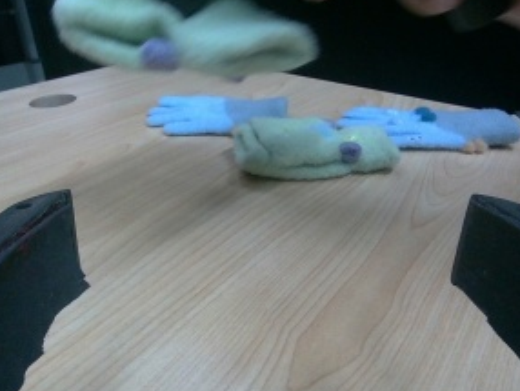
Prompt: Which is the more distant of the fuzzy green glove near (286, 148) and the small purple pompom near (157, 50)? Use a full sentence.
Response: Seen from the camera, of the fuzzy green glove near (286, 148) and the small purple pompom near (157, 50) the further one is the fuzzy green glove.

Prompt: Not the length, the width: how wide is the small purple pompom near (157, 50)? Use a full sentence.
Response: Edge to edge, the small purple pompom near (157, 50) spans 1.5 cm.

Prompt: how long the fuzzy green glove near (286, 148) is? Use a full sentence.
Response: The estimate for the length of the fuzzy green glove near (286, 148) is 11.5 cm.

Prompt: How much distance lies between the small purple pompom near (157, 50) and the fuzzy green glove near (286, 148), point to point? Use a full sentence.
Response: The Euclidean distance from the small purple pompom near (157, 50) to the fuzzy green glove near (286, 148) measures 12.7 cm.

